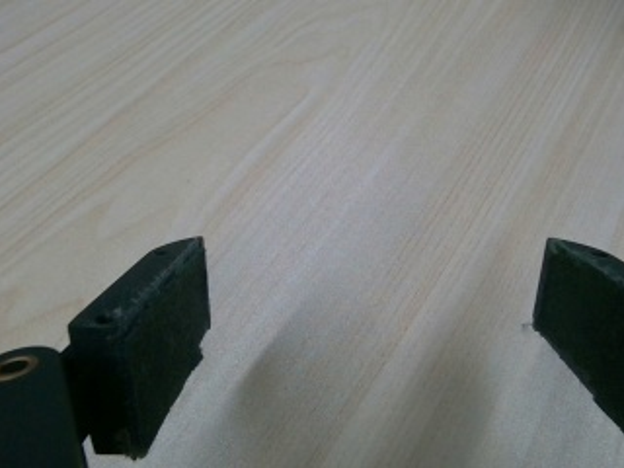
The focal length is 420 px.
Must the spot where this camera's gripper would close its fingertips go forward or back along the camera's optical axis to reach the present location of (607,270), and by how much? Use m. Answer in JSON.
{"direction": "back", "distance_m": 0.039}

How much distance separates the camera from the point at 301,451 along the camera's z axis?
4.36 inches

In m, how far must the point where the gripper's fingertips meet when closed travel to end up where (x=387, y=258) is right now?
0.025

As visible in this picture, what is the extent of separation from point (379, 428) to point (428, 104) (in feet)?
0.404

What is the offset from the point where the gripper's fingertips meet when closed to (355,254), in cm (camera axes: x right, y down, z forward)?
(-0.2, -0.1, 2.5)

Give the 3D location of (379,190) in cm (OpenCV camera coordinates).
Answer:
(2.4, -1.6, 15.0)

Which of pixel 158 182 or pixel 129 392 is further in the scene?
pixel 158 182

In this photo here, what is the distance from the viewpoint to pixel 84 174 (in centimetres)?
16.3

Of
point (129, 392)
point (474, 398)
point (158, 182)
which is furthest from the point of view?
point (158, 182)

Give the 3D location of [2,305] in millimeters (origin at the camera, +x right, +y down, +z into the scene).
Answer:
(-97, 22, 138)

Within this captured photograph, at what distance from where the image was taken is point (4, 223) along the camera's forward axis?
154mm

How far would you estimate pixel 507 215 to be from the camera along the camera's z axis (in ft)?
0.463

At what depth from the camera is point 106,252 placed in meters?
0.145

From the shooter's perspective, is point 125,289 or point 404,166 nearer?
point 125,289

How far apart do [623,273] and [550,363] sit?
0.177 ft

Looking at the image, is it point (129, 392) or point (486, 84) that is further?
point (486, 84)

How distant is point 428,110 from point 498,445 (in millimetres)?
122

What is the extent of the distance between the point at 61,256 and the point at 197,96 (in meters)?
0.082

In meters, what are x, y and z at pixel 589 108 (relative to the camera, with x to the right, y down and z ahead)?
(0.112, -0.051, 0.163)

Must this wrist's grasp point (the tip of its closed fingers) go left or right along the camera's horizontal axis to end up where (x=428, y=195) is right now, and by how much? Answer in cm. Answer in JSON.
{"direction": "right", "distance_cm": 2.5}

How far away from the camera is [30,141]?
0.174 metres

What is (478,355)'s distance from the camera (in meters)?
0.119

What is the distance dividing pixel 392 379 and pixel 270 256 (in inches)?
2.13

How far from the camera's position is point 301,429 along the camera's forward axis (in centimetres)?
11.3

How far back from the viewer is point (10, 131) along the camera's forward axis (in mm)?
177

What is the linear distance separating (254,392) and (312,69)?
0.134m

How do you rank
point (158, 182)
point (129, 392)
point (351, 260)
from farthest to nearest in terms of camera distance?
point (158, 182) > point (351, 260) > point (129, 392)
